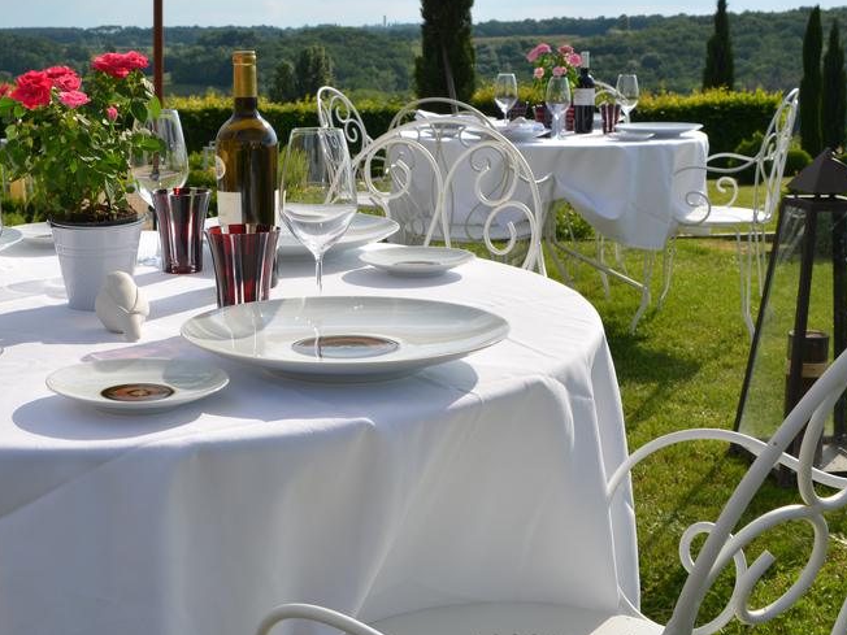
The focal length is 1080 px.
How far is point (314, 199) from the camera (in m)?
1.894
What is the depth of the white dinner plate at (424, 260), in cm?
222.7
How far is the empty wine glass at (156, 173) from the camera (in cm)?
206.2
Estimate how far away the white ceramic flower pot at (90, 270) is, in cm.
185.6
